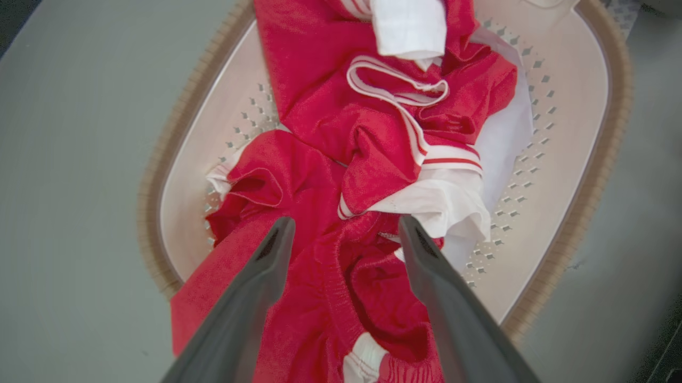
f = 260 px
(1) The red clothing near column 341, row 133 to point column 598, row 75, how far?
[1] 6.3 cm [2] 28.5 cm [3] 17.3 cm [4] 10.4 cm
Solution: 3
(2) Point column 484, row 17 to point column 168, row 48, how far?
[1] 33.5 cm [2] 56.0 cm
Solution: 1
(3) Point column 513, row 91 to point column 565, row 15, how far?
[1] 12.0 cm [2] 2.7 cm [3] 5.7 cm
Solution: 3
(4) Point column 251, row 168 to point column 118, row 93, how far?
[1] 24.4 cm [2] 12.6 cm
Solution: 1
